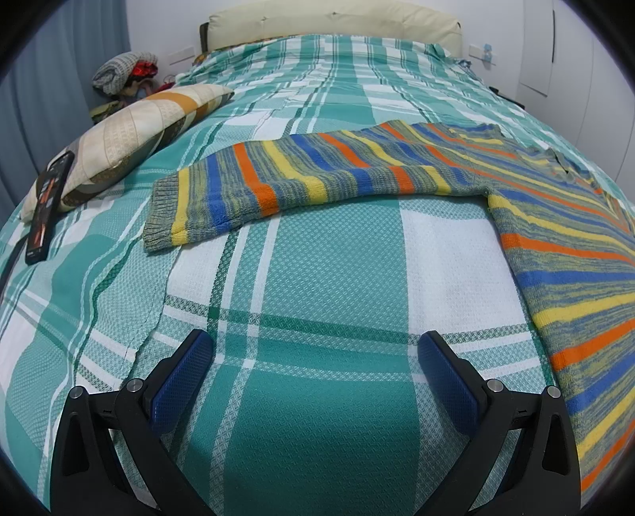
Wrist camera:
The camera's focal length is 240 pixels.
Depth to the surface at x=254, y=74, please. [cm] 78cm
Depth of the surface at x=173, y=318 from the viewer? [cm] 9cm
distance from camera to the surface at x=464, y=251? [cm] 12cm
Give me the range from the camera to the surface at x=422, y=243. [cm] 12cm
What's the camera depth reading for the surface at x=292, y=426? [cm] 7cm
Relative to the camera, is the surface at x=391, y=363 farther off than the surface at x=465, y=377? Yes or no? yes
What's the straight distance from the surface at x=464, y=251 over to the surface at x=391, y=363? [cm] 8cm
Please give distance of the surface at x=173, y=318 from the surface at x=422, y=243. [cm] 13cm
